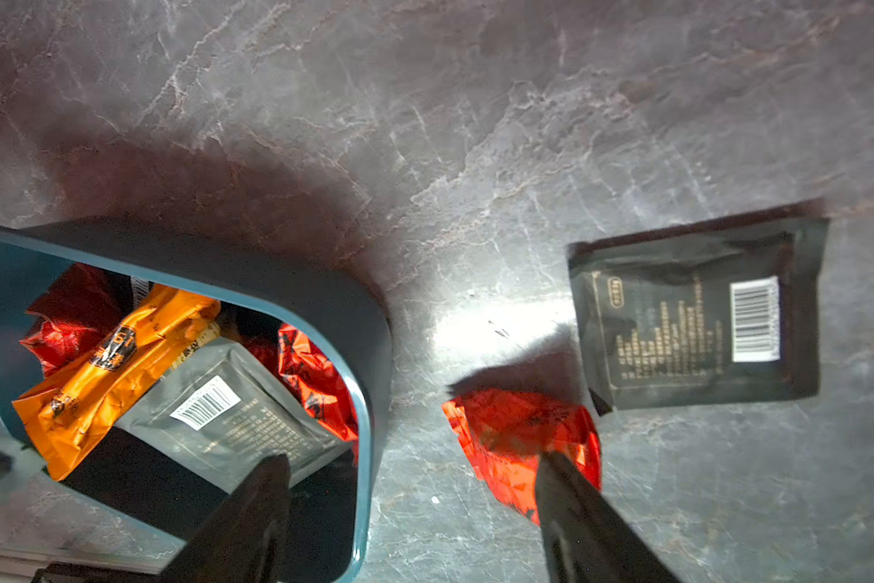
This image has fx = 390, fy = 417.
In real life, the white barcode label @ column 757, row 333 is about 35 millimeters long.
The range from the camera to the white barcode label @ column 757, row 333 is 162 millimeters.
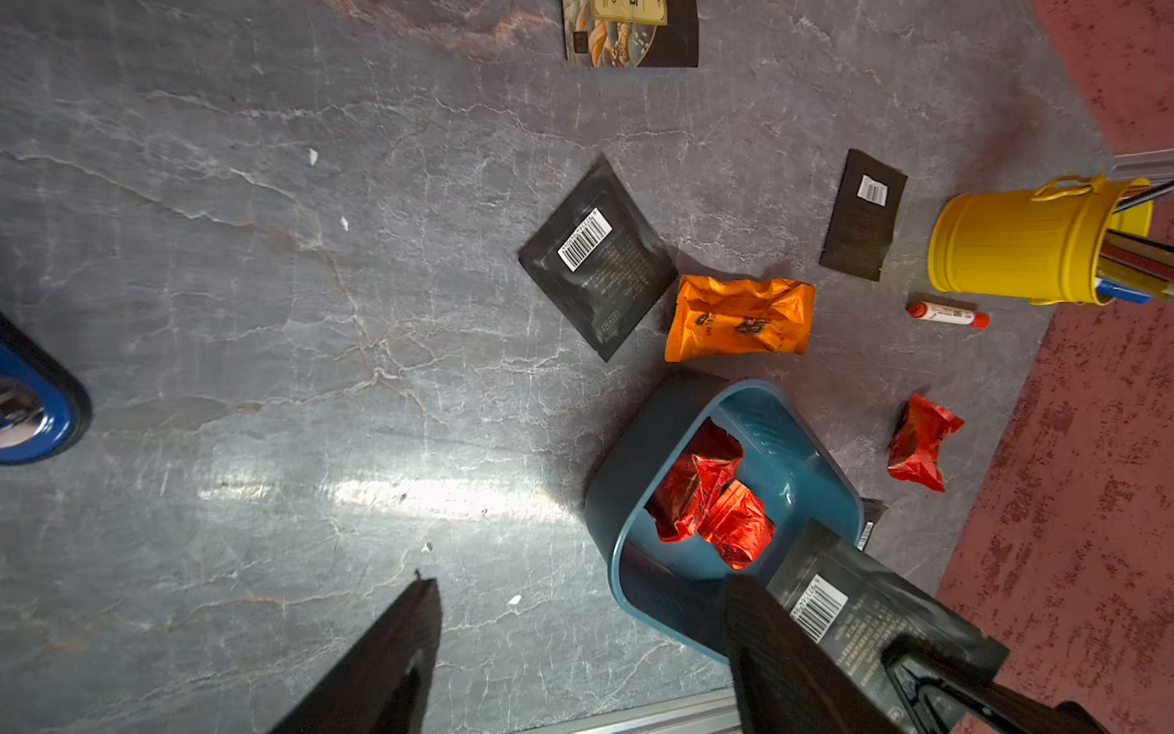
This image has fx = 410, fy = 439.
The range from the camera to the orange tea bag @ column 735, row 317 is 287 millimeters.
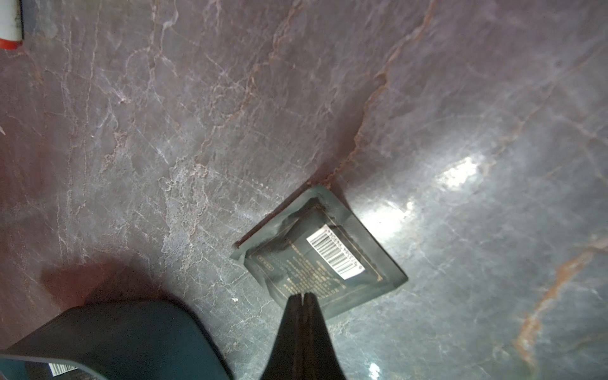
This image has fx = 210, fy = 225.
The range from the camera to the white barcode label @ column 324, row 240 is 129 millimeters.
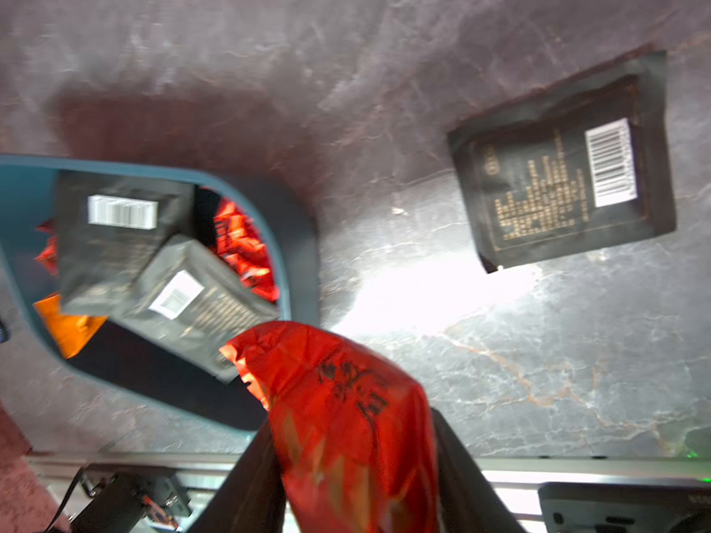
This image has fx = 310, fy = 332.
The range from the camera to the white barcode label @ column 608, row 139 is 146 millimeters.
